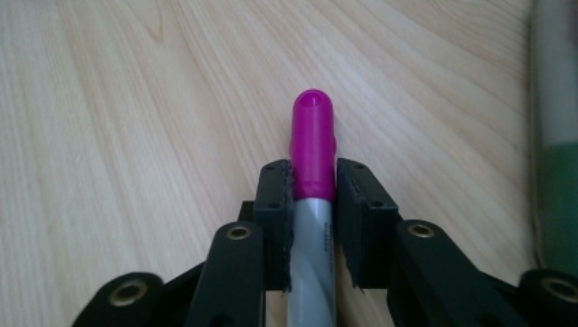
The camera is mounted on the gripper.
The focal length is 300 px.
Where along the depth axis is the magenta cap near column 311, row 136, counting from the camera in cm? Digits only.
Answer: 9.5
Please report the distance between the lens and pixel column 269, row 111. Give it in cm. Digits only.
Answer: 13.0
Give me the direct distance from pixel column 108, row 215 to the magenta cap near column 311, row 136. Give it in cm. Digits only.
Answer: 8.3
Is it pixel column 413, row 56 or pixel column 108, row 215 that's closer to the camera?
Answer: pixel column 108, row 215
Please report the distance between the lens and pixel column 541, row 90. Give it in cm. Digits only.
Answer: 11.9
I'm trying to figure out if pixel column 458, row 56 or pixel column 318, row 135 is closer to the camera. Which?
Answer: pixel column 318, row 135
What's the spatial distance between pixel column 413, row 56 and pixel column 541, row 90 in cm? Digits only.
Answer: 5.3
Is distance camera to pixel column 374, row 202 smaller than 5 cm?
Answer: nope
